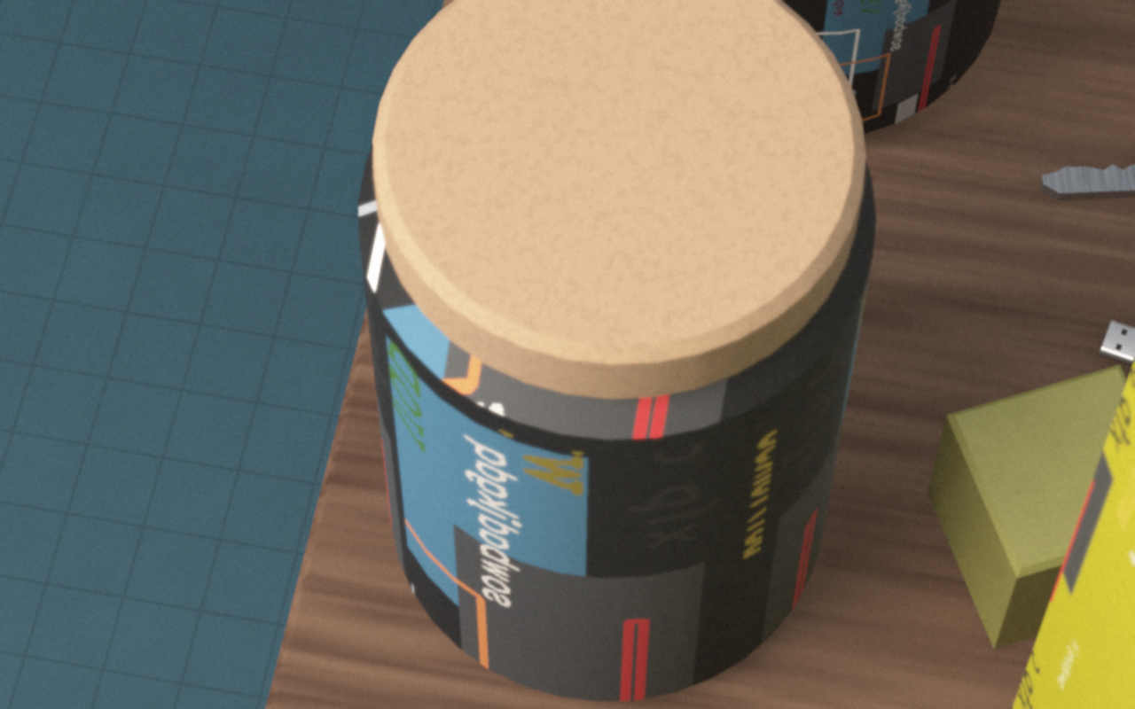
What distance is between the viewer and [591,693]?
549mm

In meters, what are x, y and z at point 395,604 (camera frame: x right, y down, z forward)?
(-0.032, 0.047, 0.568)

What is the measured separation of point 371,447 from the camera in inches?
22.99

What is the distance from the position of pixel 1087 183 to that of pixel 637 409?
0.183m

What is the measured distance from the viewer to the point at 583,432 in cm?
46.0

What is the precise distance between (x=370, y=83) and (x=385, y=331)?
0.898 m

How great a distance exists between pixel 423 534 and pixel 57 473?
0.765 m

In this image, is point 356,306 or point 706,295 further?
point 356,306

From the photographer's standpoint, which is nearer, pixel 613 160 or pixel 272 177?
pixel 613 160

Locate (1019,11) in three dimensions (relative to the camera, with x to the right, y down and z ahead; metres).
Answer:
(0.095, -0.072, 0.634)

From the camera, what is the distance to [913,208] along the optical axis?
0.610m

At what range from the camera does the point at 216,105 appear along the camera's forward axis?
4.456ft

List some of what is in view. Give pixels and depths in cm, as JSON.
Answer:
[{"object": "cube", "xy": [1021, 493], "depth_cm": 54.1}]

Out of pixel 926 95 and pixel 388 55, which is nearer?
pixel 926 95

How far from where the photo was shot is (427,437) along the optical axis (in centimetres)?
48.9

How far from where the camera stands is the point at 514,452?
47.1 centimetres

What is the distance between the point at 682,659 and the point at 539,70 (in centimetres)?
12.5

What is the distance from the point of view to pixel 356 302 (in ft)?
4.296
